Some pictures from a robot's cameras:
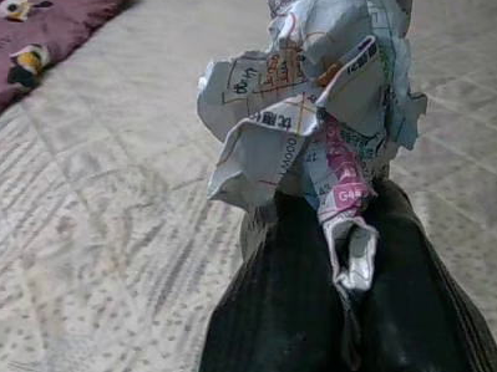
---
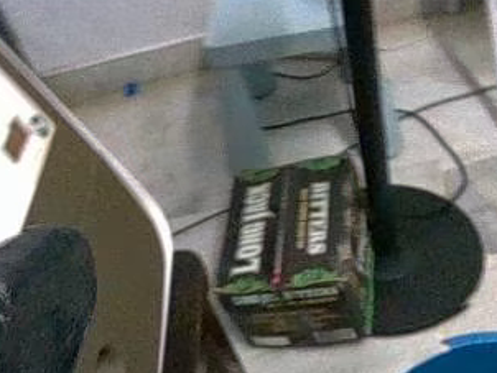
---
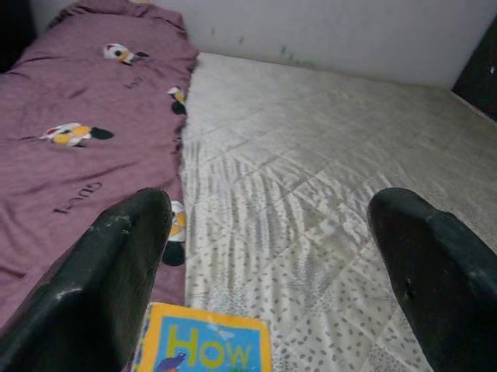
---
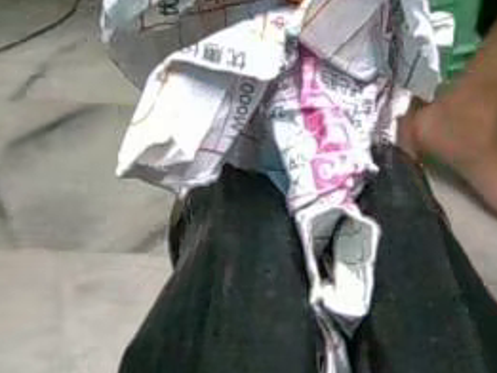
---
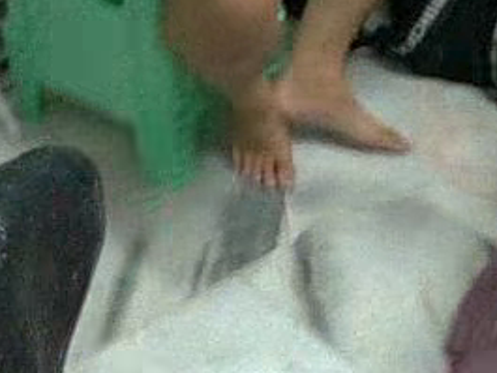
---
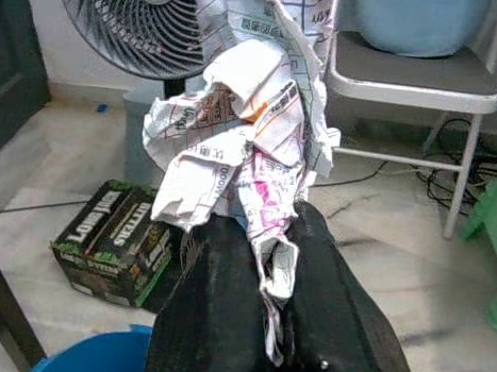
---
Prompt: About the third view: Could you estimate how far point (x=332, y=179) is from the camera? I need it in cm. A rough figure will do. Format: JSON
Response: {"result_cm": 74}

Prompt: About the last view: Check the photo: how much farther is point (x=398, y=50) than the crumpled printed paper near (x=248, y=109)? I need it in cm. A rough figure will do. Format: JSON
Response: {"result_cm": 96}

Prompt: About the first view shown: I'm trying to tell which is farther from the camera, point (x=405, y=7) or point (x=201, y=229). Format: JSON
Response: {"result": "point (x=201, y=229)"}

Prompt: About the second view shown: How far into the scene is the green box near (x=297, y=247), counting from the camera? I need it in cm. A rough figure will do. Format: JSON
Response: {"result_cm": 88}

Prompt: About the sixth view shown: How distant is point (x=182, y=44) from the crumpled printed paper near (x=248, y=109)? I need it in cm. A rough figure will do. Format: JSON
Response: {"result_cm": 51}

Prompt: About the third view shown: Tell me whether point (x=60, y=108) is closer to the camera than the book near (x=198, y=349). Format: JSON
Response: {"result": false}

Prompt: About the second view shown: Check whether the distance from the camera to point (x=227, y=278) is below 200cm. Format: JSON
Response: {"result": true}

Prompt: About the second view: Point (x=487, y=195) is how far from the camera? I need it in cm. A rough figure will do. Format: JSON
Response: {"result_cm": 106}

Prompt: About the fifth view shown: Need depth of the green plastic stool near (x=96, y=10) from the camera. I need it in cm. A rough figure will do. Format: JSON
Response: {"result_cm": 99}

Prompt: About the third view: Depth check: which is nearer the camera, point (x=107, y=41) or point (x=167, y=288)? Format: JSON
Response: {"result": "point (x=167, y=288)"}

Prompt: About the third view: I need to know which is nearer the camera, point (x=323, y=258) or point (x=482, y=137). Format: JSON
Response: {"result": "point (x=323, y=258)"}

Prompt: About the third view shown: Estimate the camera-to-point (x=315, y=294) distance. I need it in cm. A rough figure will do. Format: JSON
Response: {"result_cm": 49}

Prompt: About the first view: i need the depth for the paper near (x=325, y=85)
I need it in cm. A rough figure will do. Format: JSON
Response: {"result_cm": 8}

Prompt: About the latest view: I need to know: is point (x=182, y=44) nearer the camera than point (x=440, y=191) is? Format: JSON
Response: {"result": true}

